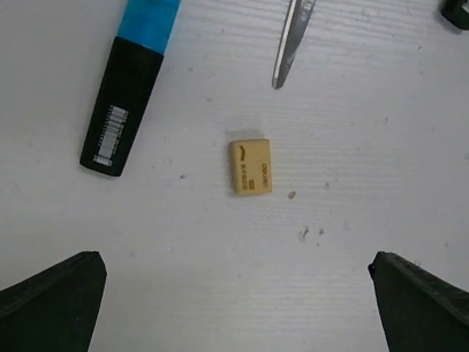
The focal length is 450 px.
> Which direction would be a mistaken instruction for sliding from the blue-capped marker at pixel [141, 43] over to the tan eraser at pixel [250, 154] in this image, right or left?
left
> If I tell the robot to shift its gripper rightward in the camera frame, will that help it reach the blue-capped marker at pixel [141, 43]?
no
